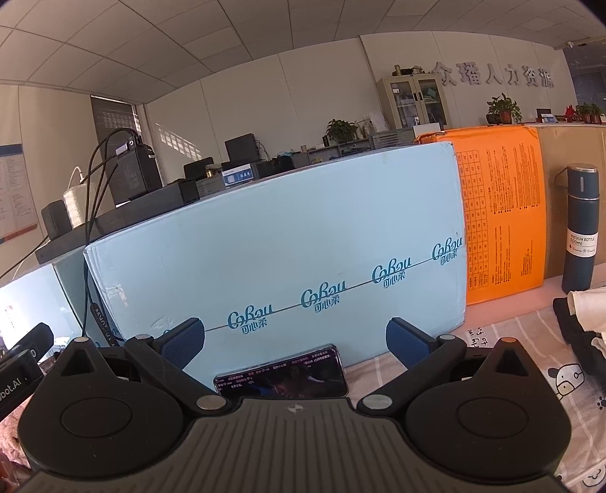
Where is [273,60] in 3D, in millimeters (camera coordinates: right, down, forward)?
(-278, -2725, 3360)

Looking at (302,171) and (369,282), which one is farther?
(369,282)

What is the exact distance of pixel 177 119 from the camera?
3.674 meters

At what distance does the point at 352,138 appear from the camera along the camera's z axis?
3.400 meters

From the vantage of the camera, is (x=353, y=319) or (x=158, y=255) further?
(x=353, y=319)

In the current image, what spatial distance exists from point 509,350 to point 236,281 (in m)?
0.270

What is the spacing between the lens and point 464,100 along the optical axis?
10.517 ft

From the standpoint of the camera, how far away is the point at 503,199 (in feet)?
1.148

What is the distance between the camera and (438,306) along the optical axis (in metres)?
0.354

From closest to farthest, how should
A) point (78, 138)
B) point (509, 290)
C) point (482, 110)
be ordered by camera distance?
point (509, 290) < point (78, 138) < point (482, 110)

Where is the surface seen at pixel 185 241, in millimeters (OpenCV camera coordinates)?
(-114, -12, 284)

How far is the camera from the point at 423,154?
0.967 feet

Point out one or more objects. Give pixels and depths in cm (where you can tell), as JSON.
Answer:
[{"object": "phone", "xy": [282, 374], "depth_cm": 32.9}, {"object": "orange box", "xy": [500, 212], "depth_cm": 35.8}, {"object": "light blue cartons", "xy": [303, 235], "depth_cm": 30.1}, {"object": "pink patterned sheet", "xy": [538, 341]}, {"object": "dark vacuum bottle", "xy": [581, 228]}]

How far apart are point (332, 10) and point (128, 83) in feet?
8.558

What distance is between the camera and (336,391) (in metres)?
0.329

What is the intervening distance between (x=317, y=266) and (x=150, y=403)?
0.267 m

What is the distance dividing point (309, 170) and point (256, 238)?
9.0 cm

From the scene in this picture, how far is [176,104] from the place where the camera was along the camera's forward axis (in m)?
3.606
